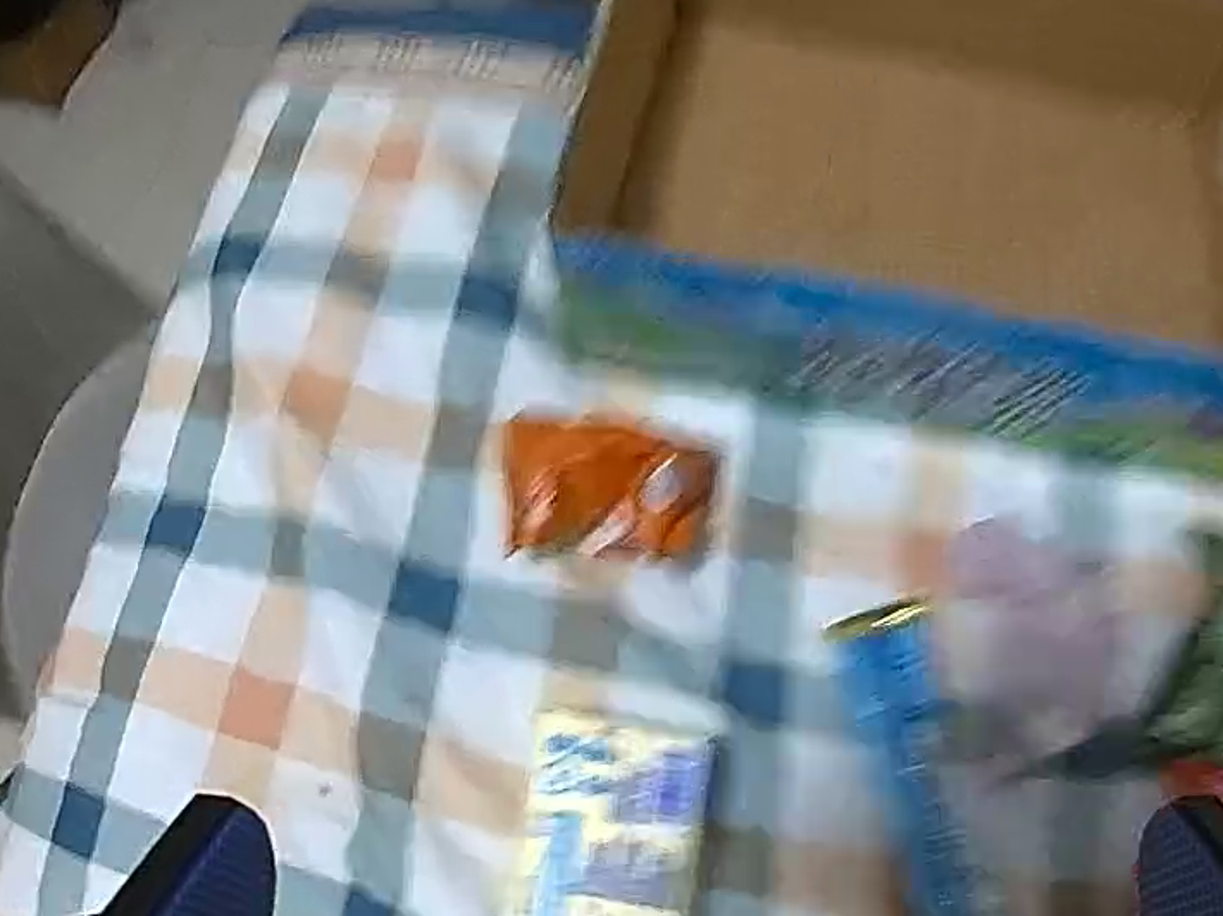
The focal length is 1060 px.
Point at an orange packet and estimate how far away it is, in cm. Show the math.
Position in the image: (610, 489)
Edge pixels: (503, 482), (713, 494)
Span in the image = sqrt((713 - 503)^2 + (494 - 482)^2) = 210 px
Physical span ≈ 8.6 cm
Depth = focal length * physical span / span in the image = 1060 * 8.6 / 210 = 43.4 cm
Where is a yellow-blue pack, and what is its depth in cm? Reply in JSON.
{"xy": [619, 847], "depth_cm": 34.6}
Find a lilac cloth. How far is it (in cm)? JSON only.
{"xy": [1020, 615], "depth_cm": 43.4}
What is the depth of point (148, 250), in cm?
132.2
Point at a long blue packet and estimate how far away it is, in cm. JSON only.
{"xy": [925, 804], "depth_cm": 39.1}
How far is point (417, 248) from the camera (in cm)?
49.0
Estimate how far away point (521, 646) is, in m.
0.413
